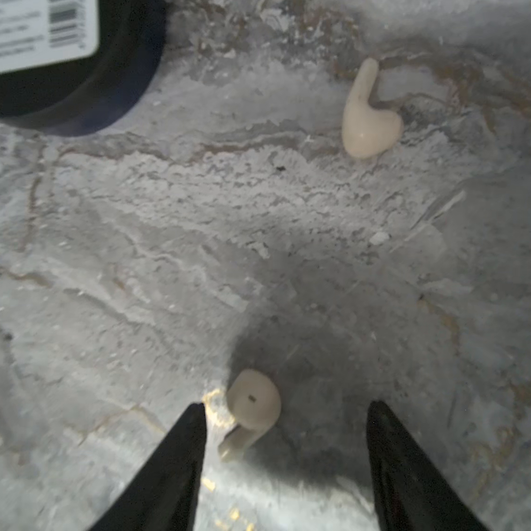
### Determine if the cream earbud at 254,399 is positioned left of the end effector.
Yes

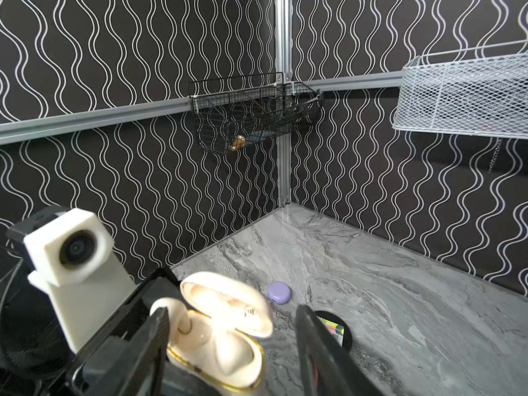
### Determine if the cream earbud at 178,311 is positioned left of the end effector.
Yes

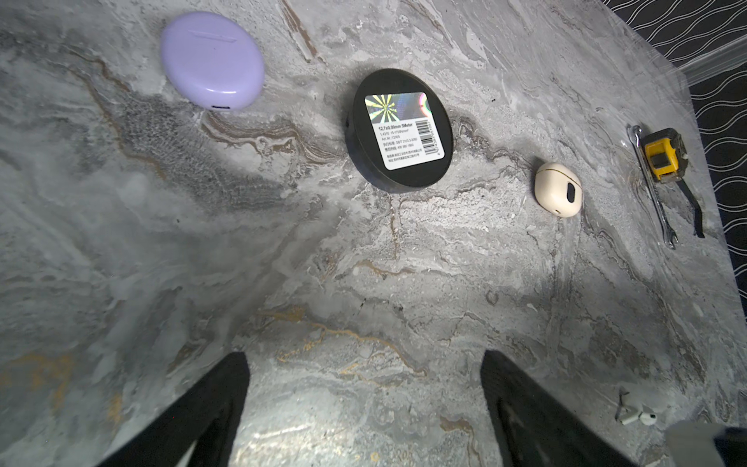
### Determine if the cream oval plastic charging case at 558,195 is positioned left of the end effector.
No

